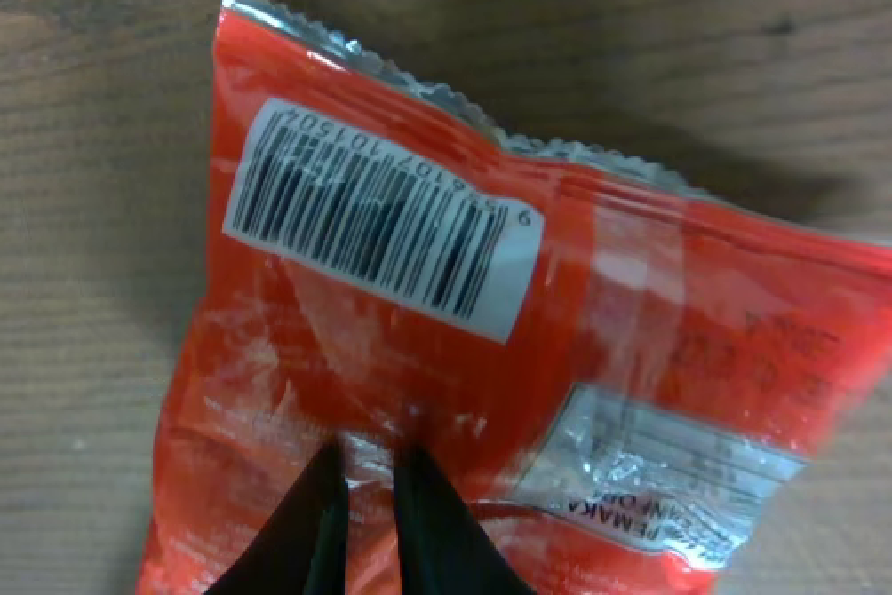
### Say the move that gets the fingers lined up with the orange pack at pixel [491, 299]. (in cm) Use a full sentence.
Lining up the fingers on the orange pack at pixel [491, 299] means moving them 1.9 cm right and 3.2 cm up.

